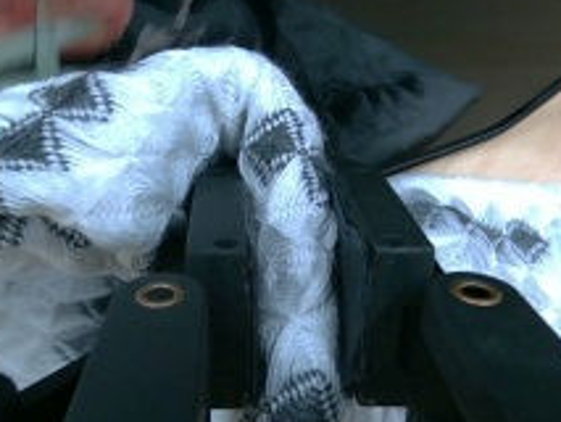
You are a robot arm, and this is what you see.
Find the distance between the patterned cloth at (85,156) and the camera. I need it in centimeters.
8.4

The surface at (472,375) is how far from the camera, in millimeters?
62

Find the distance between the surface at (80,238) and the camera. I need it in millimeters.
89

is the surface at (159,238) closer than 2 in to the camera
No

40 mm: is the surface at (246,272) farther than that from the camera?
Yes

